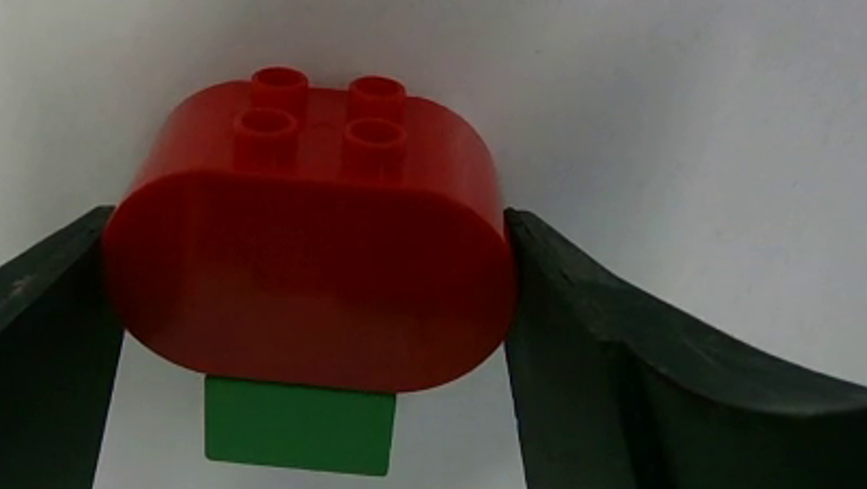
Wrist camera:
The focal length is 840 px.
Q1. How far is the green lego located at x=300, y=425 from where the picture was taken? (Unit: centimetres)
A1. about 13.6 centimetres

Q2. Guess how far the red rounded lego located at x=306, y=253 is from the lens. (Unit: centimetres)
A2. about 11.9 centimetres

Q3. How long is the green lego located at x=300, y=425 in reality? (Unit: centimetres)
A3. about 3.0 centimetres

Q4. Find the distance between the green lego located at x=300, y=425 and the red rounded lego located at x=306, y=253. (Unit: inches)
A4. about 1.4 inches

